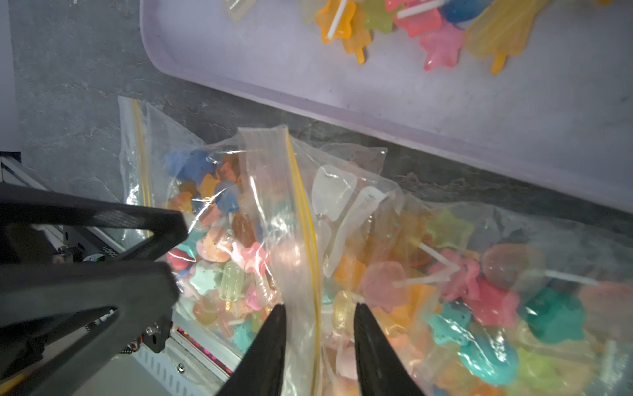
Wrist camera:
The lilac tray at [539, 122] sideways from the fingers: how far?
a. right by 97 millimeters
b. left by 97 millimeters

a

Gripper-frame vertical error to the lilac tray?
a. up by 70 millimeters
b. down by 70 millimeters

a

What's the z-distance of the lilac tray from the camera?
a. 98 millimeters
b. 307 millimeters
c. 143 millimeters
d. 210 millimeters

a

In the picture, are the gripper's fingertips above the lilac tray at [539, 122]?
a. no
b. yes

a

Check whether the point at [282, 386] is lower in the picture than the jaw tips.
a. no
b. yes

b

